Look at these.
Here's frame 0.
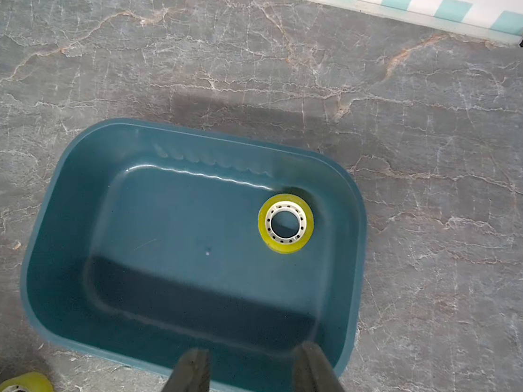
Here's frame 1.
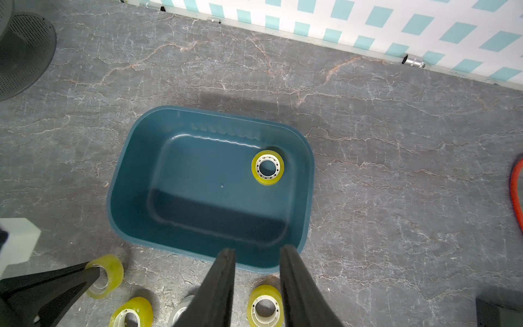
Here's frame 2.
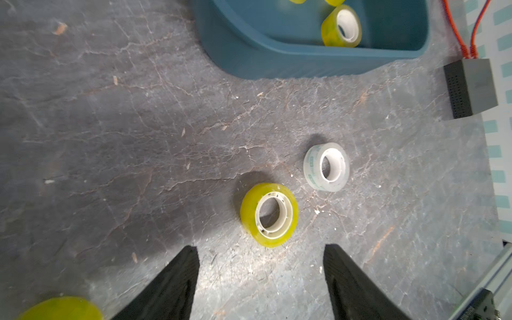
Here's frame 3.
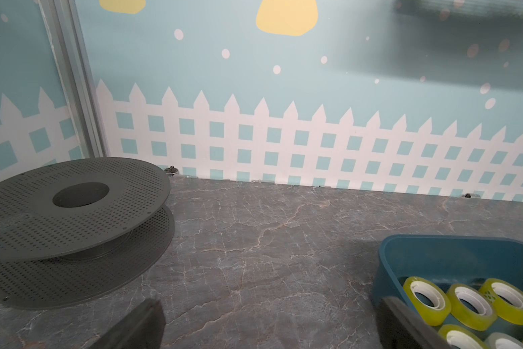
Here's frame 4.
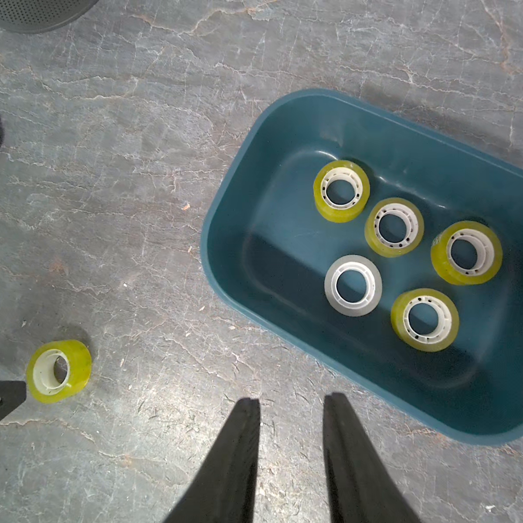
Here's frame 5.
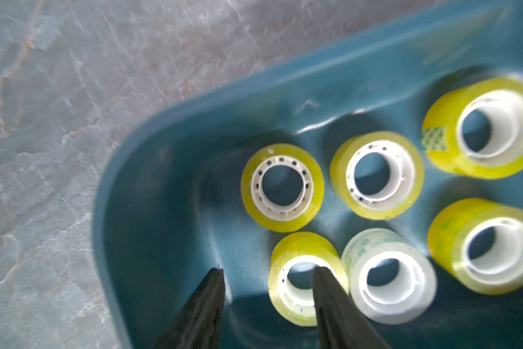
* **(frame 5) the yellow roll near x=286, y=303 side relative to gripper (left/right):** right
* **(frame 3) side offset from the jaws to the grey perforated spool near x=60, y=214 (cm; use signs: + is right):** -22.1
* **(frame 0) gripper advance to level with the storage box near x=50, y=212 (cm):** 15.8
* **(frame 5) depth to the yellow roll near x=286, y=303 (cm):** 12.1
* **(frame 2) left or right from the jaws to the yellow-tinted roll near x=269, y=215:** right
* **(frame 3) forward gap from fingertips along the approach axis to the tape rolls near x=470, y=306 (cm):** 12.5
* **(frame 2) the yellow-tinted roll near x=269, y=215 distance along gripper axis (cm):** 6.4
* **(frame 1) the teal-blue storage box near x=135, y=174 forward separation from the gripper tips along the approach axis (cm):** 16.0
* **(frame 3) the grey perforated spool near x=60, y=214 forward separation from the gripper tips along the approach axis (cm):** 13.9
